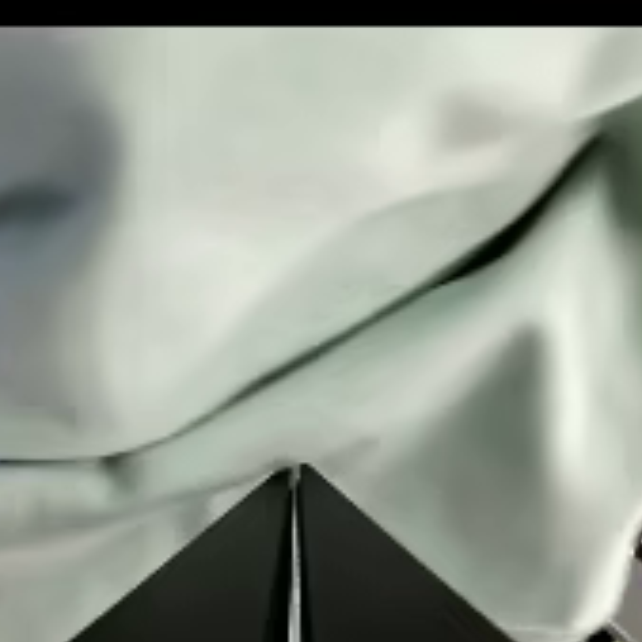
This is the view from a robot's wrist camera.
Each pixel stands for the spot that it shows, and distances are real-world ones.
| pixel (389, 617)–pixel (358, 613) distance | 0.004m |
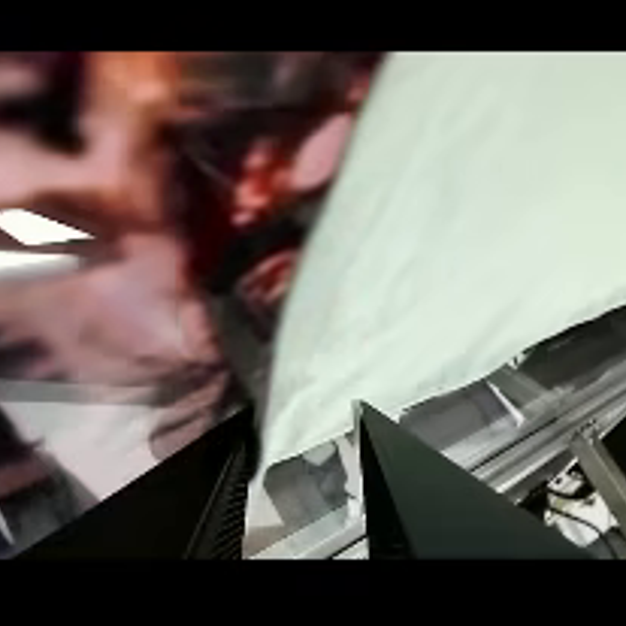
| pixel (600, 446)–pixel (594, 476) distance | 0.024m |
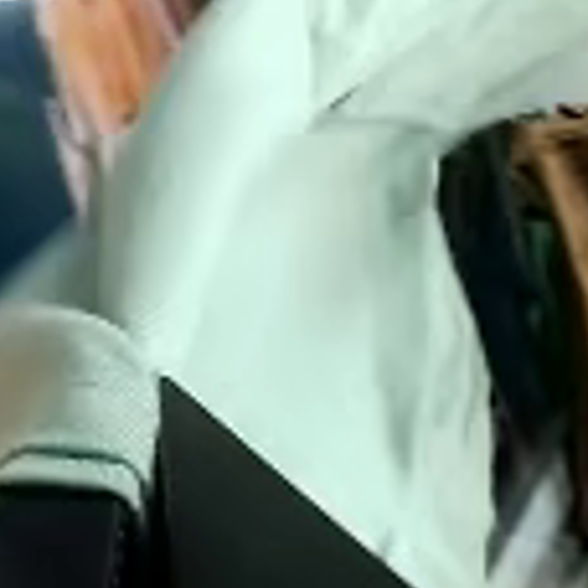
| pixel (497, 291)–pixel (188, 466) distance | 0.764m |
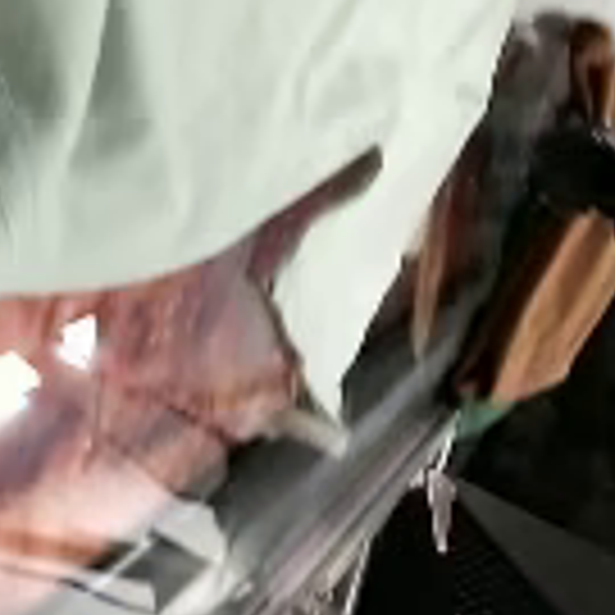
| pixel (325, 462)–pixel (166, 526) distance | 0.203m |
